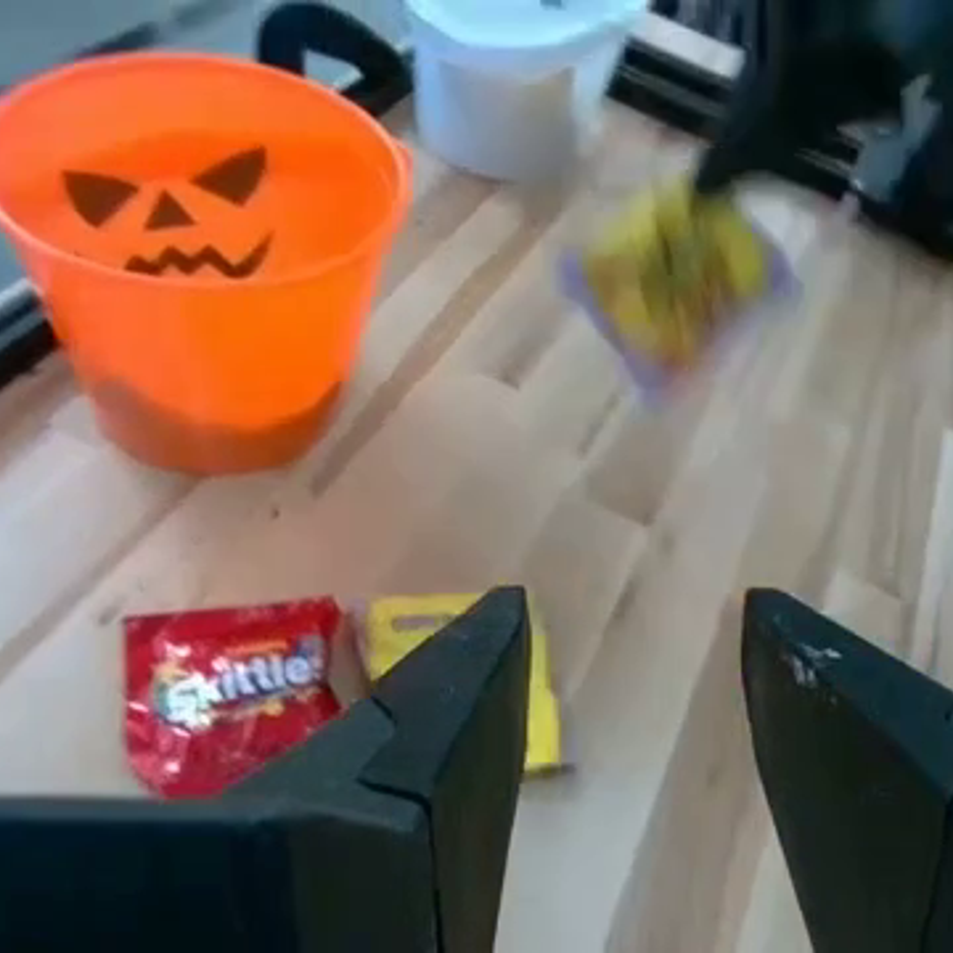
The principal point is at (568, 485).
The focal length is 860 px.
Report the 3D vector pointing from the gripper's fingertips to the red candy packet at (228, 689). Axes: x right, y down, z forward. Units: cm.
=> [-12.8, 5.3, 18.8]
